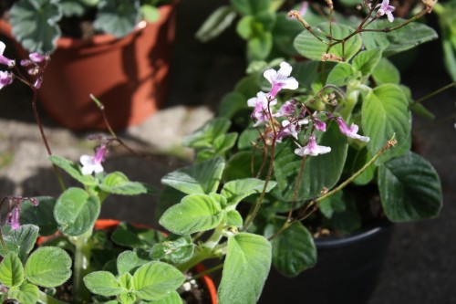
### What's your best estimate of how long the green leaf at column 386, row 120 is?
Approx. 54 mm

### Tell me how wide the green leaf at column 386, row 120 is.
Approx. 34 mm

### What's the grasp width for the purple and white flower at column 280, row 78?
Approx. 20 mm

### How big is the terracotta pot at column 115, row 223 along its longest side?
Approx. 136 mm

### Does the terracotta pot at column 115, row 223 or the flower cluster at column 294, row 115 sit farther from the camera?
The terracotta pot

